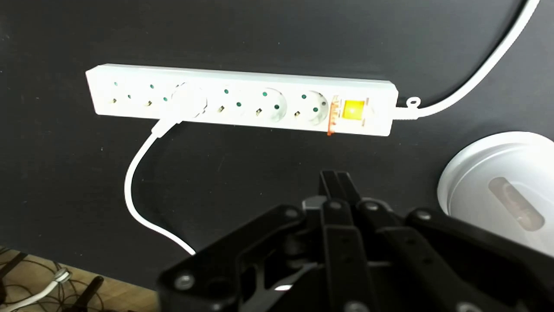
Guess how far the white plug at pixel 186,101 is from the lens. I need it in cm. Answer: 32.9 cm
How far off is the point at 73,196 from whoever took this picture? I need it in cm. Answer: 46.9 cm
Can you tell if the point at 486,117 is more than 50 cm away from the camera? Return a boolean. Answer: false
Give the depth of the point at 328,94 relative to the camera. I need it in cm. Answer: 31.6 cm
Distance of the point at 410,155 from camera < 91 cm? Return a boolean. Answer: true
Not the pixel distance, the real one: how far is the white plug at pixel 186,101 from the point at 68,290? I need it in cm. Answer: 193.0 cm
